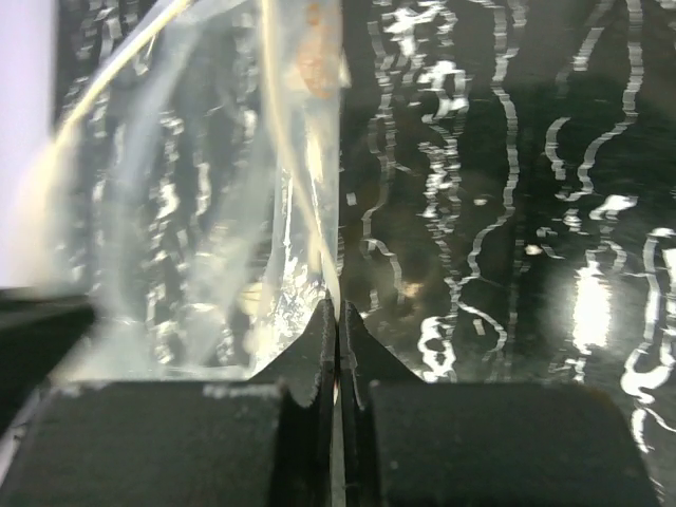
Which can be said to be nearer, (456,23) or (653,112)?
(653,112)

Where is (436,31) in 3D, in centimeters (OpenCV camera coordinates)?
(7.1, -17.0, 30.8)

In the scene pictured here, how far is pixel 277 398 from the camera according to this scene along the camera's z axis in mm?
37

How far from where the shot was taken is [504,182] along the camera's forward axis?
287 mm

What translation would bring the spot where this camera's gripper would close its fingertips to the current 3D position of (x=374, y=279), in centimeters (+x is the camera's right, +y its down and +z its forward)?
(2.8, -0.2, 18.3)

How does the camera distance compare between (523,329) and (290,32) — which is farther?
(290,32)

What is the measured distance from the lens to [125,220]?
0.476m

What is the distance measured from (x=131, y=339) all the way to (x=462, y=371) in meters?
0.370

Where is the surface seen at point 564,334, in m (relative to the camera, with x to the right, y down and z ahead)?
(0.146, 0.050, 0.270)

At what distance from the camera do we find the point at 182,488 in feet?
0.095

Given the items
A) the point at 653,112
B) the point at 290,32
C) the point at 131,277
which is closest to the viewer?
the point at 653,112

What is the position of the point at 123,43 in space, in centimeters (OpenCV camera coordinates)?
(-25.6, -25.0, 47.8)

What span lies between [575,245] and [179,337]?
0.376 metres

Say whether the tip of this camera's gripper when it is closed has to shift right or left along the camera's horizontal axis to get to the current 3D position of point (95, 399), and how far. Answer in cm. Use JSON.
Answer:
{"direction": "left", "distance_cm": 1.8}

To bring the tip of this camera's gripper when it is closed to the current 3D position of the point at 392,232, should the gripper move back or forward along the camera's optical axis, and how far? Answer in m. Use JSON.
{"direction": "forward", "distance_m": 0.176}

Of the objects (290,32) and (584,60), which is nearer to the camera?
(584,60)

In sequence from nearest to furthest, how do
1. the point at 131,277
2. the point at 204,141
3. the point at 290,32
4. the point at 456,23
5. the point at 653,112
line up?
the point at 653,112 → the point at 456,23 → the point at 290,32 → the point at 204,141 → the point at 131,277

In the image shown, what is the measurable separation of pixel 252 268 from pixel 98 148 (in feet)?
0.912

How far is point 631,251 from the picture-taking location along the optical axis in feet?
0.828

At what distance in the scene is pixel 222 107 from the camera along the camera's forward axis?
409mm

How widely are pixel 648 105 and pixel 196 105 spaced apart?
0.384m

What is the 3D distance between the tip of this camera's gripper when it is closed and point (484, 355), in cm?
18.4

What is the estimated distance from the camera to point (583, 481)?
0.096 ft

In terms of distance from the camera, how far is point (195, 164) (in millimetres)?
425

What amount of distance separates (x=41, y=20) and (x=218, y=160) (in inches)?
15.39

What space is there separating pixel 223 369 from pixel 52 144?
400 mm

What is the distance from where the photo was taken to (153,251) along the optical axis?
1.490 ft
